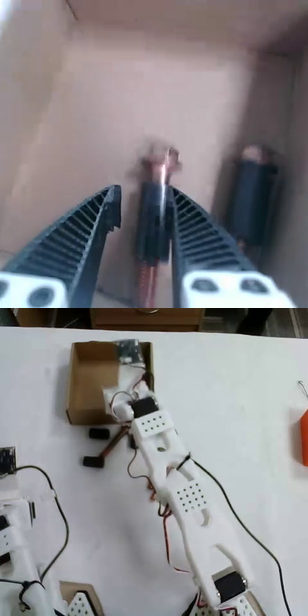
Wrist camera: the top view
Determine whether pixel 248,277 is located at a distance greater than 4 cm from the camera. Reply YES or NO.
YES
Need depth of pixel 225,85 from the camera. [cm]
About 18.8 cm
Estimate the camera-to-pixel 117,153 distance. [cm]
About 18.3 cm
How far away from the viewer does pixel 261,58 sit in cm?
About 19.1 cm
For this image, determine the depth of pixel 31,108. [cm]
About 18.7 cm
